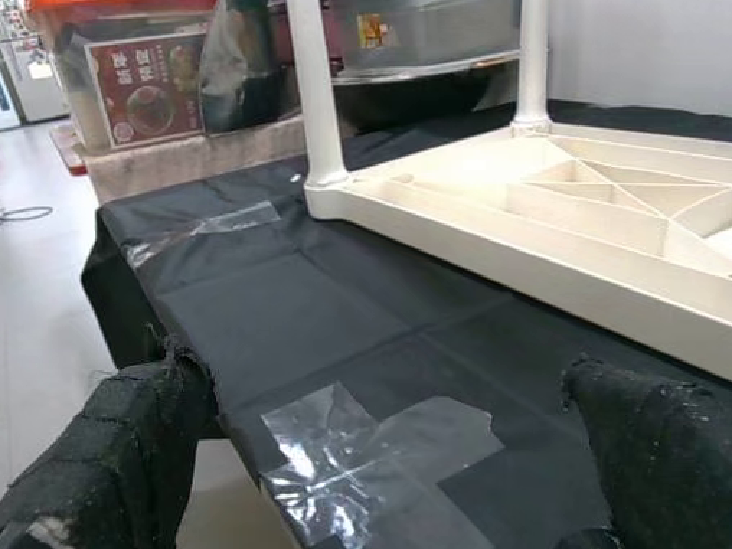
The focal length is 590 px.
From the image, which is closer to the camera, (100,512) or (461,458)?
(100,512)

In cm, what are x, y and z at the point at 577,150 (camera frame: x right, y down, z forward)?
(26.1, -15.3, 73.7)

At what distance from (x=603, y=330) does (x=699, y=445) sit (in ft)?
1.178

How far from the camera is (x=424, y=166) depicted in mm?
713

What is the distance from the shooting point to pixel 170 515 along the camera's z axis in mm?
81

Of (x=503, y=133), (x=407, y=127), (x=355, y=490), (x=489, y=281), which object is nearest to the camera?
(x=355, y=490)

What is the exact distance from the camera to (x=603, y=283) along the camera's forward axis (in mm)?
401

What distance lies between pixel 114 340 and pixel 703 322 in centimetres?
86.0

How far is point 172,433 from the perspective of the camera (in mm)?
84

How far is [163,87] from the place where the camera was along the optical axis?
117.6 cm

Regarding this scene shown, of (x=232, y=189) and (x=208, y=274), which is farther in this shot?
(x=232, y=189)

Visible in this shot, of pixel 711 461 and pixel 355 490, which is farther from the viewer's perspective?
pixel 355 490

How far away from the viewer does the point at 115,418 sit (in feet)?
0.244

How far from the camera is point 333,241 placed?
615 millimetres

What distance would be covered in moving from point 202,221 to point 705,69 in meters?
0.766

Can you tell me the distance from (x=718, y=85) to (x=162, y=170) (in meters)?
0.983

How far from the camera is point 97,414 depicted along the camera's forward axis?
7.5 cm

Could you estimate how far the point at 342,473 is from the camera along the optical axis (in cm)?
31.3

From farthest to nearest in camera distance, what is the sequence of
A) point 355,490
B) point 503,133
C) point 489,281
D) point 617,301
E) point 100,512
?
point 503,133 > point 489,281 > point 617,301 > point 355,490 > point 100,512

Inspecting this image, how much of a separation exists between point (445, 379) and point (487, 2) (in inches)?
32.36

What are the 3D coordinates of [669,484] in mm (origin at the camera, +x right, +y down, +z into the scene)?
(39, 27, 75)

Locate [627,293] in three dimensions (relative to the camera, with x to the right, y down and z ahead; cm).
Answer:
(17.0, 1.2, 38.5)

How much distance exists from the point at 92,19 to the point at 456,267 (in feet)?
3.097
